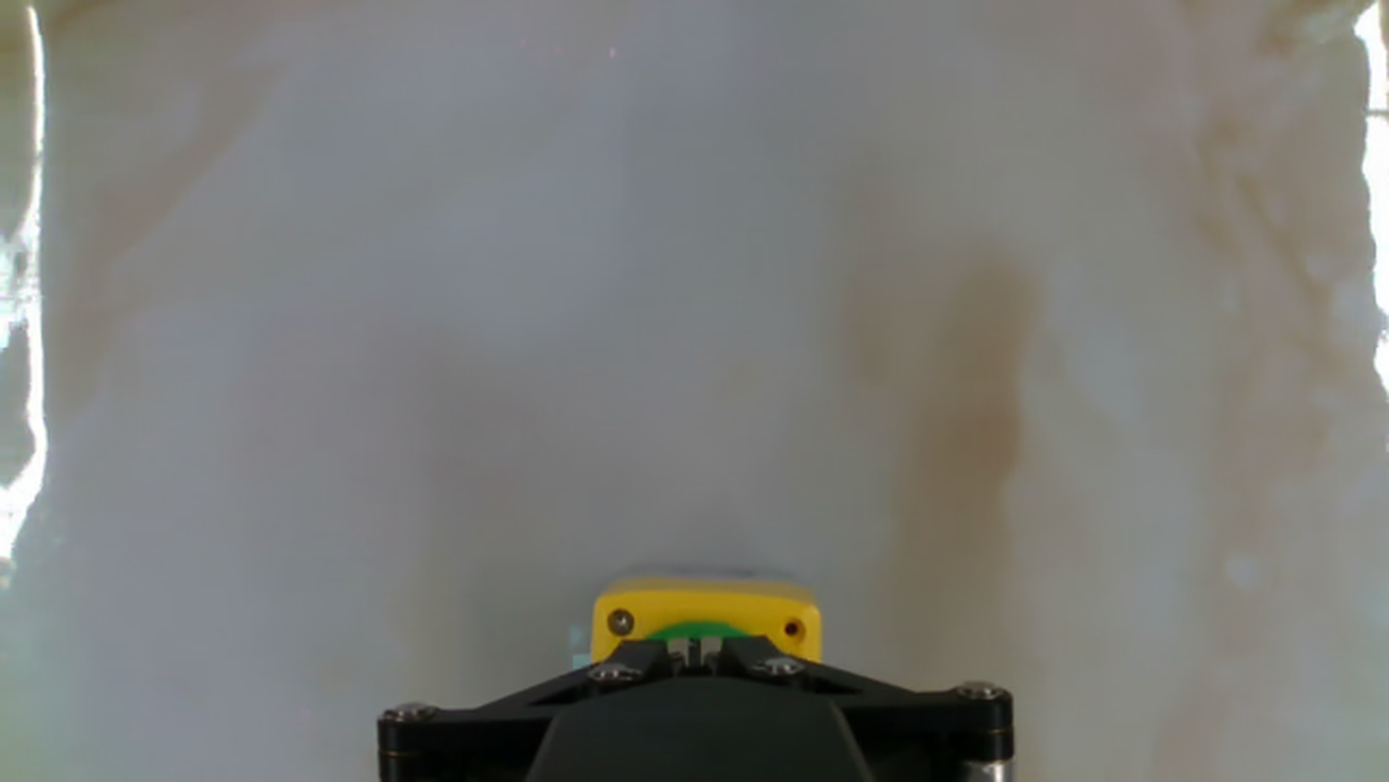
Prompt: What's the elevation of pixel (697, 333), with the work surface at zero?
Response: 0.0 centimetres

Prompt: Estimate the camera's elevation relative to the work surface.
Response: 35.5 centimetres

